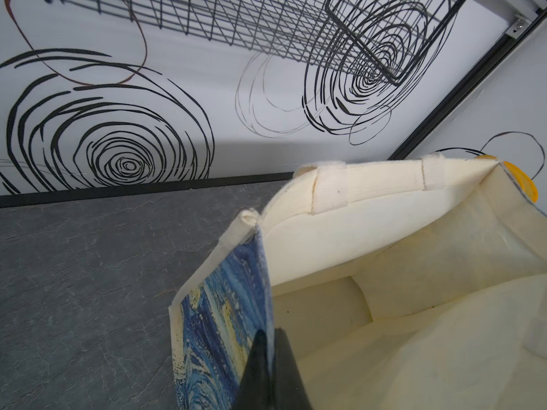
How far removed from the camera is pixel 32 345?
0.251m

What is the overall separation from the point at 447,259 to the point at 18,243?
554 mm

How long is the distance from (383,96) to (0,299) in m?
0.722

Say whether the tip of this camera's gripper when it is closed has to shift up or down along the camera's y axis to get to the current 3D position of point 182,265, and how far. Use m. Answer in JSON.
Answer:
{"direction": "down", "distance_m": 0.038}

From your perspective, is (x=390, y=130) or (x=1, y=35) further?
(x=390, y=130)

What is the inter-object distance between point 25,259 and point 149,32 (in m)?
0.314

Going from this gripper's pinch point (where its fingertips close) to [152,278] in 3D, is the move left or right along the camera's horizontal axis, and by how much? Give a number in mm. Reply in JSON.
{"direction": "left", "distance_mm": 176}

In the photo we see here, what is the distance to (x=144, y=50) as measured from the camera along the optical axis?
291mm

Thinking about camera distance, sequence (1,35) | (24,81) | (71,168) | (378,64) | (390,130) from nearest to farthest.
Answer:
(1,35)
(24,81)
(71,168)
(378,64)
(390,130)

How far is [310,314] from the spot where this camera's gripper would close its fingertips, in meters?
0.306

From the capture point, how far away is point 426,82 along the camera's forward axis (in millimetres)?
551

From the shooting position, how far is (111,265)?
1.054 feet

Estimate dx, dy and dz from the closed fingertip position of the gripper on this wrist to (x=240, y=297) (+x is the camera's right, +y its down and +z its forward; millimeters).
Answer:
(-13, -14, 4)

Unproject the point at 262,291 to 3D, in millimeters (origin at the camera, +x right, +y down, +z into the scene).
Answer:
(-4, 31, 86)

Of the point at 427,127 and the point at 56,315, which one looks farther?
the point at 427,127

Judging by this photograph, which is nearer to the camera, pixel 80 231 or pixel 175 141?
pixel 80 231

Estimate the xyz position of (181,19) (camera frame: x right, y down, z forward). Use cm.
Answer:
(-11.3, -21.3, 28.2)

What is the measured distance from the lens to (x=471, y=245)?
266 millimetres

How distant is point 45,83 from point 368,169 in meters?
0.382

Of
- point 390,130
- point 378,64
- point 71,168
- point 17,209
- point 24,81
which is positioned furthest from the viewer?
point 390,130

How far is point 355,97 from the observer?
19.83 inches

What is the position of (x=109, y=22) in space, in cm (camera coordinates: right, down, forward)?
(-18.6, -19.4, 25.8)

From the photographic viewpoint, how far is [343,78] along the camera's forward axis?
17.76 inches

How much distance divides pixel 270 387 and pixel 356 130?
0.612 meters

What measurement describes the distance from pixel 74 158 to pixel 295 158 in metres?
0.436

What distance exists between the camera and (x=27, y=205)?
32.8 cm

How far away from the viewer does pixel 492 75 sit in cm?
56.9
